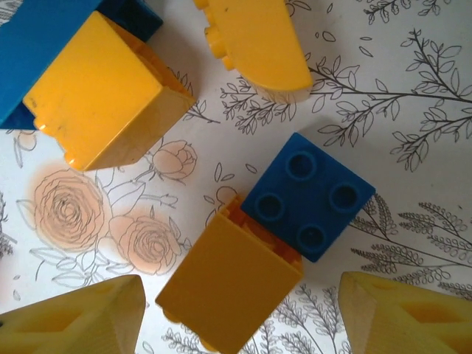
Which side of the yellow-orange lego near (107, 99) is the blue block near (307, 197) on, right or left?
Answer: right
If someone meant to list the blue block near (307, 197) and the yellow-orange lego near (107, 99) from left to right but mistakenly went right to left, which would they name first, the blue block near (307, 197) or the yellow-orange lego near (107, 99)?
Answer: the blue block
